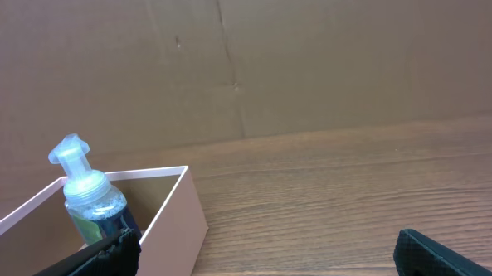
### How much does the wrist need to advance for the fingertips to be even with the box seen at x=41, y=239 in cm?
around 17.5 cm

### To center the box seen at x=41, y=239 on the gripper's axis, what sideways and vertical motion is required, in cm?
left 27.1 cm, then down 16.7 cm

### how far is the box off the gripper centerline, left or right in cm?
left 27.1 cm

